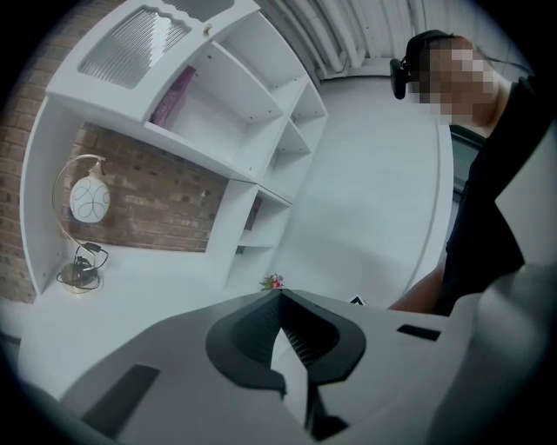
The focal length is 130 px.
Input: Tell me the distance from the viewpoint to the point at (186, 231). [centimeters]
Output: Roughly 62.7 centimeters from the viewpoint.
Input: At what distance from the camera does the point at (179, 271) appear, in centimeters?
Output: I'd say 52.8 centimeters.
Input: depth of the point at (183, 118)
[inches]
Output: 14.8 inches, roughly.
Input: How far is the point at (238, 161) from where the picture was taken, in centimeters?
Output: Roughly 58.2 centimeters from the viewpoint.
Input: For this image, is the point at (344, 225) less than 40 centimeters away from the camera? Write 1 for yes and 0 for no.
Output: 0
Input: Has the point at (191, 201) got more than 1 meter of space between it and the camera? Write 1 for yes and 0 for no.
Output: 0
